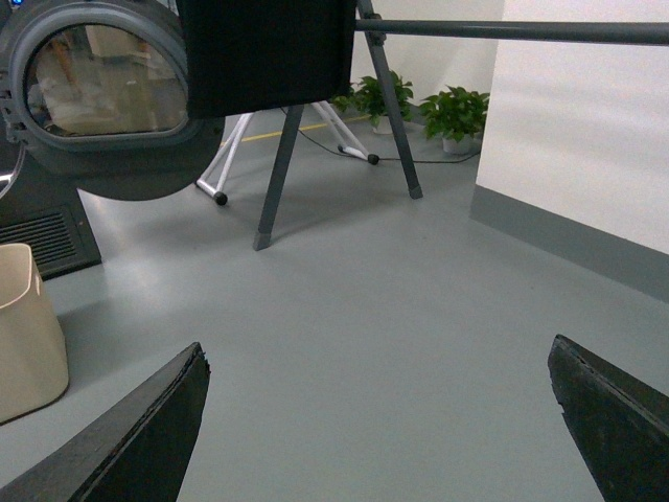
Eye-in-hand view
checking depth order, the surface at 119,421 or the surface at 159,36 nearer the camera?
The surface at 119,421.
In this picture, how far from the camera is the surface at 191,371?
~9.0 centimeters.
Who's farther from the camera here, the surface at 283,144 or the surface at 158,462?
The surface at 283,144.
